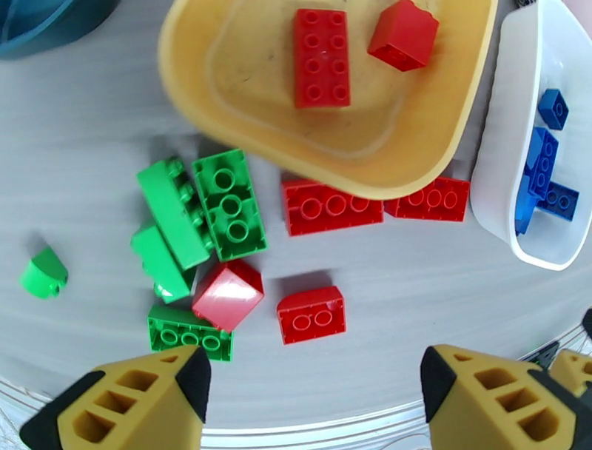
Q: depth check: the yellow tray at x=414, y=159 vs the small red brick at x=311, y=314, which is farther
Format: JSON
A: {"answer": "small red brick"}
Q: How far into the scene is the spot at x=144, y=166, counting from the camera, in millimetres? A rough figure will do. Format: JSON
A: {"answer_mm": 183}
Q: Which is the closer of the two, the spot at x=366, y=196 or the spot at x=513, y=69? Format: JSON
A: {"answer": "spot at x=366, y=196"}
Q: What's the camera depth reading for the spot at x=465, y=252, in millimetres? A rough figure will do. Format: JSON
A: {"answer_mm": 257}
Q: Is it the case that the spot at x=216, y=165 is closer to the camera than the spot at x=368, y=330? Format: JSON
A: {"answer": true}
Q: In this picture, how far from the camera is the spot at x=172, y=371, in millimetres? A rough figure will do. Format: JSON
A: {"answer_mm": 69}
